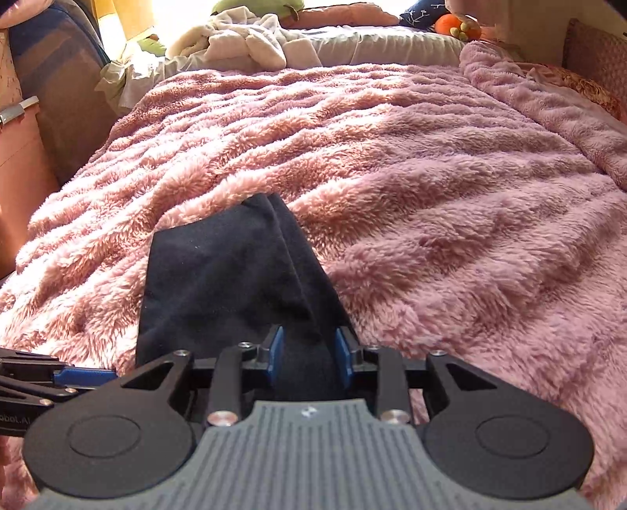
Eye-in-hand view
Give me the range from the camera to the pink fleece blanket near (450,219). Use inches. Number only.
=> 8.2
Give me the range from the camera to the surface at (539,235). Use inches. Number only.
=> 7.4
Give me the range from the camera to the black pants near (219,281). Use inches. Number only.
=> 7.5
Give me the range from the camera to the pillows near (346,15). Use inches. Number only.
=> 36.7
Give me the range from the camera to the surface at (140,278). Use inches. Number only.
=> 8.5
